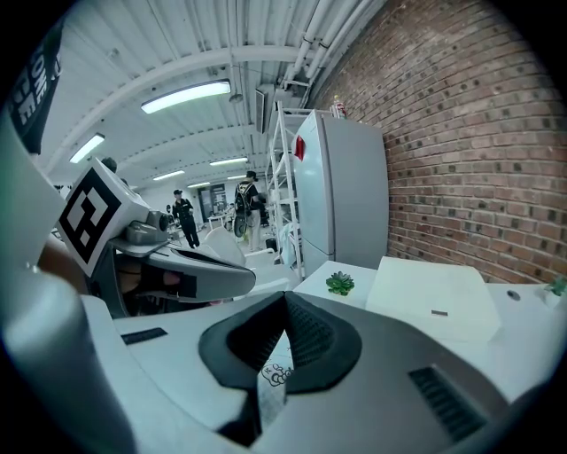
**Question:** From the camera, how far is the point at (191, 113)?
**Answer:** 179.1 centimeters

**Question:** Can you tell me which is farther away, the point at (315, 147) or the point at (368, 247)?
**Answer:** the point at (368, 247)

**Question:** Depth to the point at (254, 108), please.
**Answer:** 212.1 centimeters

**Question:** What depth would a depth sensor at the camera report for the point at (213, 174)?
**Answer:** 399.7 centimeters

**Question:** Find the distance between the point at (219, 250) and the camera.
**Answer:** 74.8 centimeters

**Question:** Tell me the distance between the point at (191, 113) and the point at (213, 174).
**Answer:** 232.9 centimeters

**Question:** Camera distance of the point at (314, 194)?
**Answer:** 82.7 centimeters

